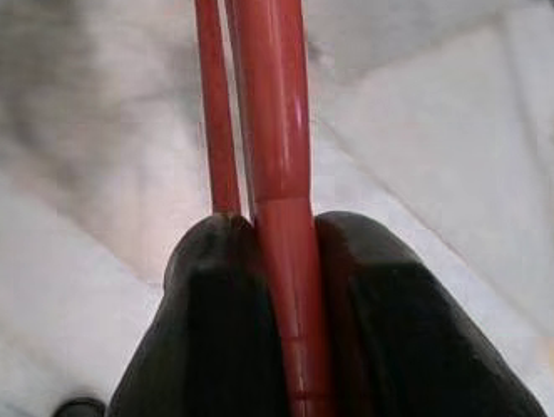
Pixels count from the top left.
| nearer of the point at (444, 96) and the point at (283, 20) | point at (283, 20) |
| the point at (156, 27) depth from viewpoint (cm) | 68 |
| farther one between the point at (106, 221) and the point at (531, 350) | point at (531, 350) |
| distance from the point at (181, 124) to the point at (106, 221) (cm) | 12 |
| lens-to-point at (144, 151) distance (cm) | 67 |
| estimated depth of the point at (181, 124) (cm) | 68 |
| direct distance the point at (444, 96)–the point at (283, 20) (cm) | 70 |
